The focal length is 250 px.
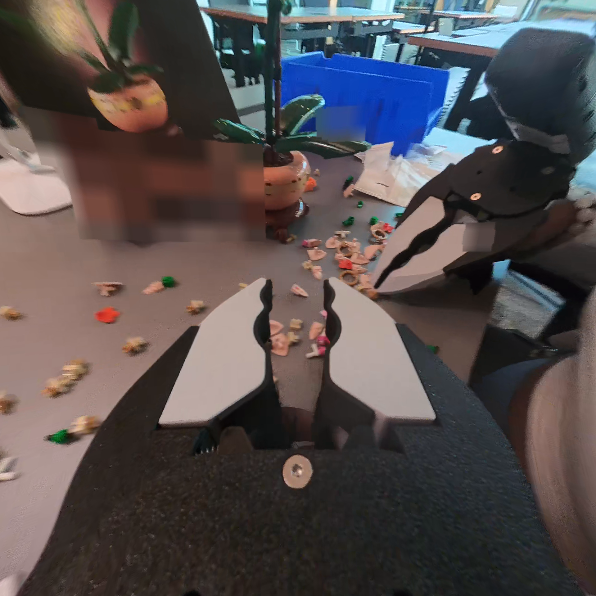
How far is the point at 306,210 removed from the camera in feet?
1.006

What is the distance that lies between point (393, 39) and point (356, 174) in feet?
14.691

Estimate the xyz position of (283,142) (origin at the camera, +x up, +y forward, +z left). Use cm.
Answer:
(13.4, 21.5, 1.2)

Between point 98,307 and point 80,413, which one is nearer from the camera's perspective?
point 80,413

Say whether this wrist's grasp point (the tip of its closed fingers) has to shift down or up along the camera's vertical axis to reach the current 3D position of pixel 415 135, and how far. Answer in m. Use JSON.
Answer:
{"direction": "up", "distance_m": 0.256}

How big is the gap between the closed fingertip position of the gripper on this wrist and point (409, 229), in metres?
0.134

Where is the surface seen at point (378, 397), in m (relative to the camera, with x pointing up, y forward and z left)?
(-0.027, 0.068, -0.022)

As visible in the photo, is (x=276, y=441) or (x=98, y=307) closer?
(x=276, y=441)

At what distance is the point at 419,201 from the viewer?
22.3 cm

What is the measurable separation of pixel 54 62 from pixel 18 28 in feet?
0.072

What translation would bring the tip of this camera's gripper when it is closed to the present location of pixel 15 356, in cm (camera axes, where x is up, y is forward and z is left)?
(-5.0, 3.3, 20.1)

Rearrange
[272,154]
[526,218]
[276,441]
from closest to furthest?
[276,441], [526,218], [272,154]

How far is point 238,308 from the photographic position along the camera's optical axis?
0.102m

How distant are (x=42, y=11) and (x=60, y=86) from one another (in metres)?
0.047

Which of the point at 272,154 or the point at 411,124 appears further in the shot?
the point at 411,124

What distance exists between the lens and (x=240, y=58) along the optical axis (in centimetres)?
208.4

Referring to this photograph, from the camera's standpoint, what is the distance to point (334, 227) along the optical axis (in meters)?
0.305

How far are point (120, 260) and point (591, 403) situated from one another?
377 millimetres

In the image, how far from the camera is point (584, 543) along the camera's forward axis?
14.1cm

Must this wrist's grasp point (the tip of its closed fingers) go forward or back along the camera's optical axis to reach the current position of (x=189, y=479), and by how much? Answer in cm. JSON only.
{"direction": "back", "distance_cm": 9.5}

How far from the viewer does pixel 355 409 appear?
0.218ft

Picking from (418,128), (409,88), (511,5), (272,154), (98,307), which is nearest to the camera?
(98,307)

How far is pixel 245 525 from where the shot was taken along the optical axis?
4.3cm

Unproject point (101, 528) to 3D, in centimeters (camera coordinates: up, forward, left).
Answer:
(-4.0, 4.3, 3.4)

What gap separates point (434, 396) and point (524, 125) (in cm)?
19.7

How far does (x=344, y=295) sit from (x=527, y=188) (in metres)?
0.174

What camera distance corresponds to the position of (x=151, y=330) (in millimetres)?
198
